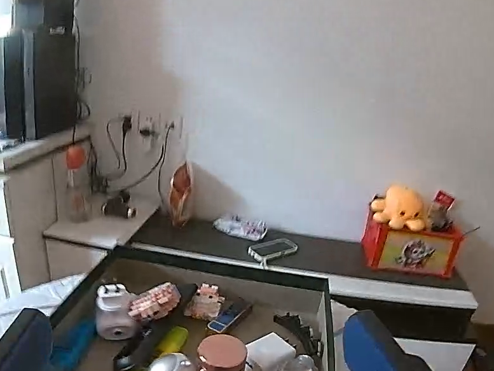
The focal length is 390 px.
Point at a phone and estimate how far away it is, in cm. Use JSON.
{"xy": [271, 248], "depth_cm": 128.9}
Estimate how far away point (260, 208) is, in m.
1.442
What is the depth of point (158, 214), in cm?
150.2
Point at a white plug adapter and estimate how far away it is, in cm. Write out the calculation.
Location: (114, 314)
Edges: (116, 283), (116, 341)
Size in the image = 341 − 283 = 58 px
Physical size ≈ 6.3 cm
Distance = focal length × physical size / size in the image = 390 × 6.3 / 58 = 42.4 cm
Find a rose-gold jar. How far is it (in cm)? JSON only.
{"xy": [221, 361], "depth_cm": 32.2}
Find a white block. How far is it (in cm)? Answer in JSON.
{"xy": [271, 355], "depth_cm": 37.3}
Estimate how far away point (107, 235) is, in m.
1.254
